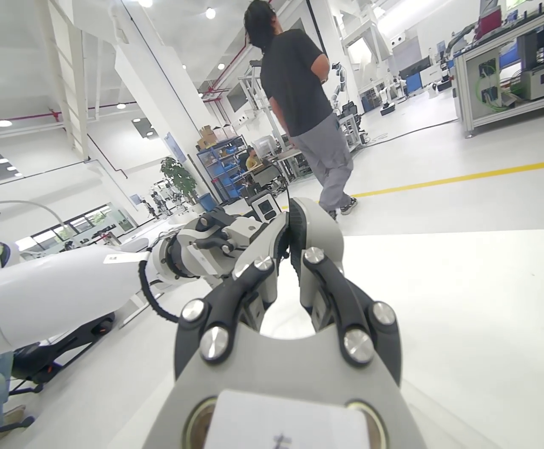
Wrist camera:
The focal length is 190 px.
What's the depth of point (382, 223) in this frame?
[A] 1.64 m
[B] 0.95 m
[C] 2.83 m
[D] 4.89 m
A
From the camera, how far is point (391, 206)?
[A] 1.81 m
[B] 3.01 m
A
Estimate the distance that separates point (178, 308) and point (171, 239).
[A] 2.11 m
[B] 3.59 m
A
